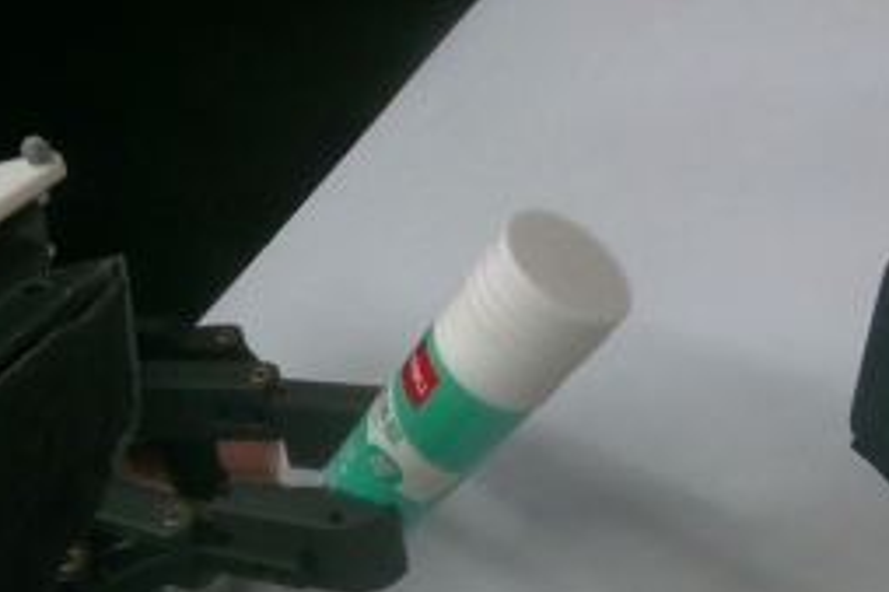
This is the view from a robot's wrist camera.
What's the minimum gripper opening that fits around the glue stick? 0.9 inches
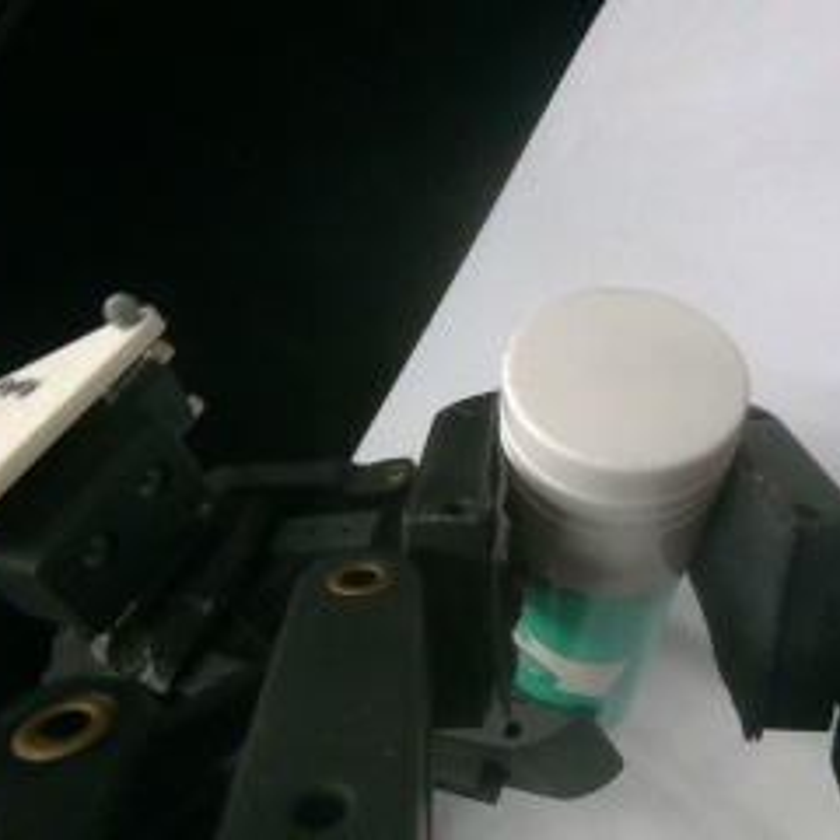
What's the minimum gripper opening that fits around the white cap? 1.1 inches
